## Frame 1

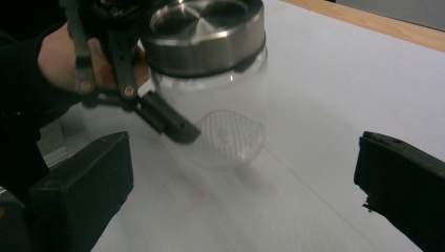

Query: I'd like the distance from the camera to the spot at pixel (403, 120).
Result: 257 millimetres
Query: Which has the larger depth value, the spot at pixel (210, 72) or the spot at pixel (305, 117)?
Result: The spot at pixel (305, 117)
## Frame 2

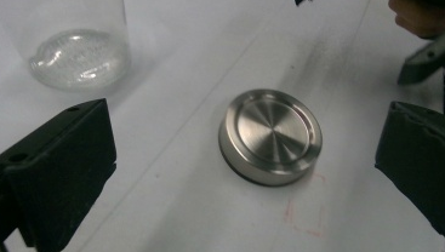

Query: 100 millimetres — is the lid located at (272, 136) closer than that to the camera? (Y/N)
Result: N
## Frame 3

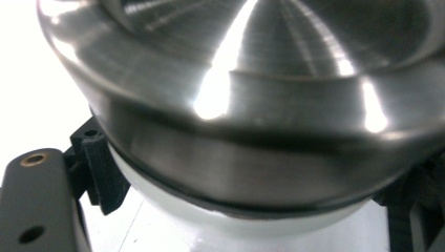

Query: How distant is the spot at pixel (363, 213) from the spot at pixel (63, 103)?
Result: 308 millimetres
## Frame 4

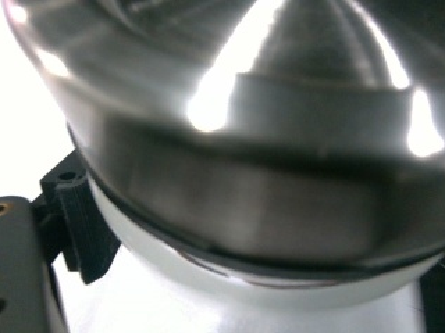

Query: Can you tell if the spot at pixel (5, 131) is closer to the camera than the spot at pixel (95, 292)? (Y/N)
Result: N
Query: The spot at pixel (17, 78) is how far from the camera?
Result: 312 millimetres
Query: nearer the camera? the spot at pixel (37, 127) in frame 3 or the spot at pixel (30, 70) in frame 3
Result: The spot at pixel (37, 127) in frame 3
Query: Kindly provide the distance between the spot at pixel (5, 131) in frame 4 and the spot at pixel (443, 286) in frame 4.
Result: 363 millimetres
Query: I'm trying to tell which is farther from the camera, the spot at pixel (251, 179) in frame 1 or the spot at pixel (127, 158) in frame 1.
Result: The spot at pixel (251, 179) in frame 1
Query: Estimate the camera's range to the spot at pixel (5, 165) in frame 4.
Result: 244 millimetres
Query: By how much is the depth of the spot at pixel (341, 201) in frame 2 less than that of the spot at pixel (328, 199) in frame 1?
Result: 31 millimetres
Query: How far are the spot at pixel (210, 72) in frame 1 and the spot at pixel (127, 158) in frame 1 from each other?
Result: 57 millimetres
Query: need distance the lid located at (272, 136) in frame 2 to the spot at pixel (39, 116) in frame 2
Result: 159 millimetres
